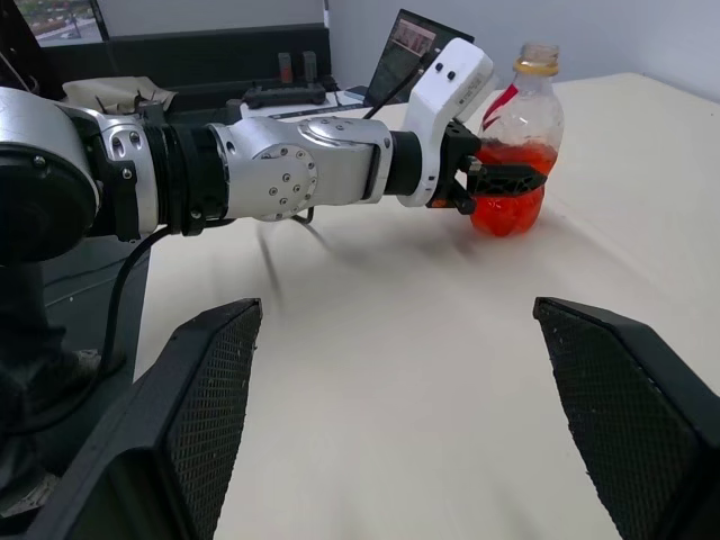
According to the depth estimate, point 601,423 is 7.8cm from the camera.
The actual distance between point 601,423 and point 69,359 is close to 129.2cm.
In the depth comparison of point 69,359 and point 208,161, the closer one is point 208,161.
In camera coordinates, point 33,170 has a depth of 18.6cm.
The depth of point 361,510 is 21.7cm.
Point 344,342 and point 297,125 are 14.9cm apart.
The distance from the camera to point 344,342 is 30.7cm.
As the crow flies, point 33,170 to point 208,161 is 8.8cm.
